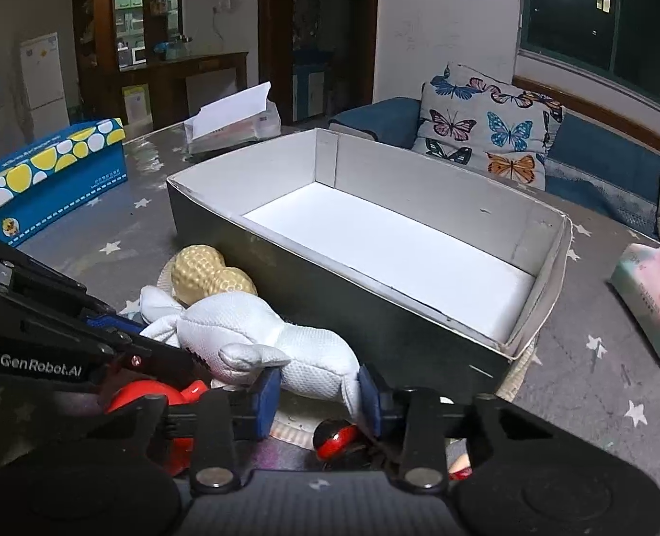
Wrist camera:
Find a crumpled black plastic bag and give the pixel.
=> The camera can't see the crumpled black plastic bag from here.
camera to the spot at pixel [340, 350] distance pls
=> It's about 14.7 centimeters away.
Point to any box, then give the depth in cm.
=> [367, 310], 17.5 centimeters
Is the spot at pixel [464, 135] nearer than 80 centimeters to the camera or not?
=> no
